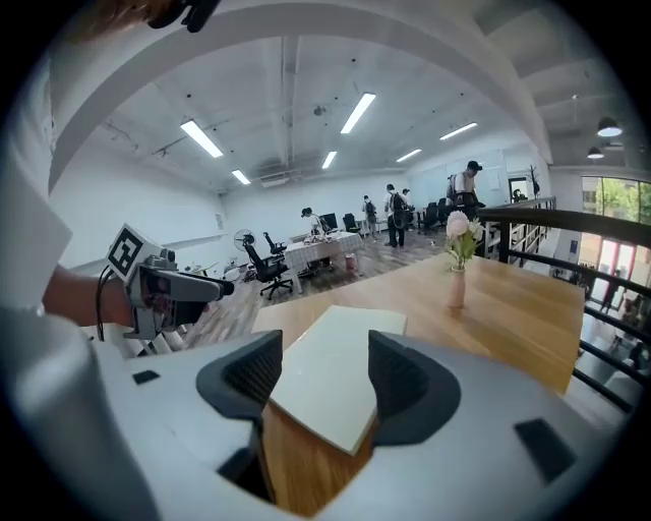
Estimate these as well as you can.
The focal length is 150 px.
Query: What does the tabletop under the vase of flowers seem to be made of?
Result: It seems to be made of wood.
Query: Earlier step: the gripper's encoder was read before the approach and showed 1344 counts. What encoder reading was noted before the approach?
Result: 1344 counts
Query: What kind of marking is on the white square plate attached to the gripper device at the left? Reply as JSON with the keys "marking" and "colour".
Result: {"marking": "square fiducial-style marker", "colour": "black"}
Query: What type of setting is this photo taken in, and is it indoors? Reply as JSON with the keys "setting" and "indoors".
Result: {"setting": "open office or workshop space", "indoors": true}
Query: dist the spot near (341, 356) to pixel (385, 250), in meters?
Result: ~3.75 meters
